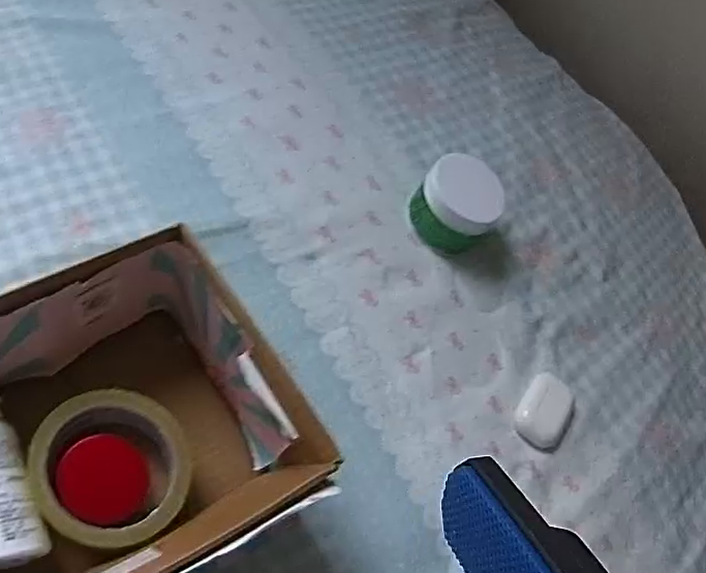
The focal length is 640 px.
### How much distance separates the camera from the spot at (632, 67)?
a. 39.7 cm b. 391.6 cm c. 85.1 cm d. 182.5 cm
c

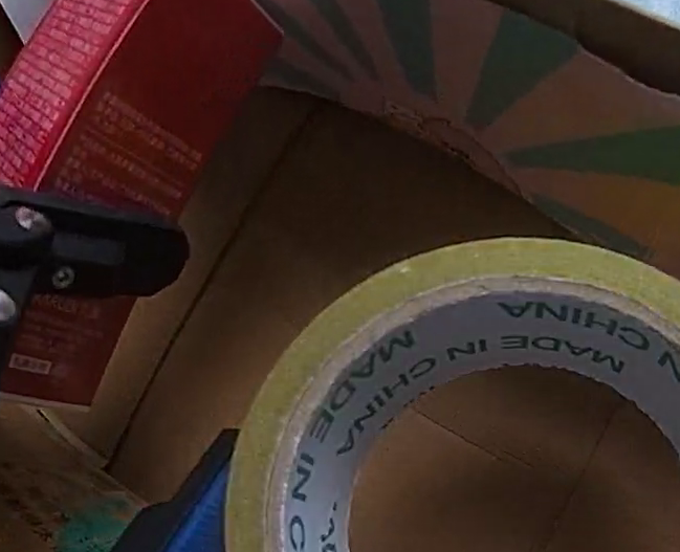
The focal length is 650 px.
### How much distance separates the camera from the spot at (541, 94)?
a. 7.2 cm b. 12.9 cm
b

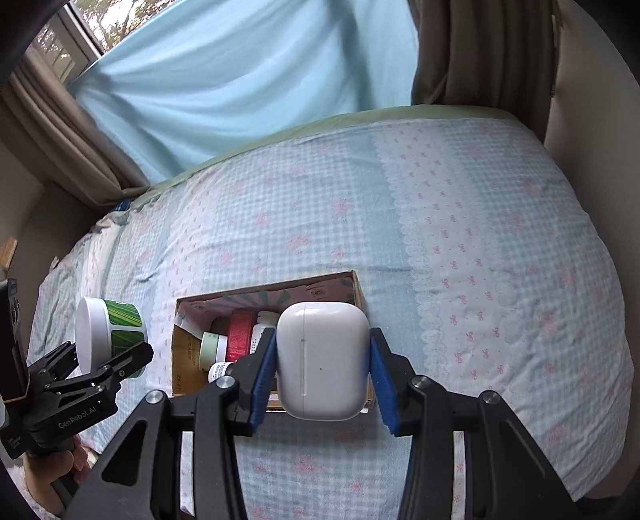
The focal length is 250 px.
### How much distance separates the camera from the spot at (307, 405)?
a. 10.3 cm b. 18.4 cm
a

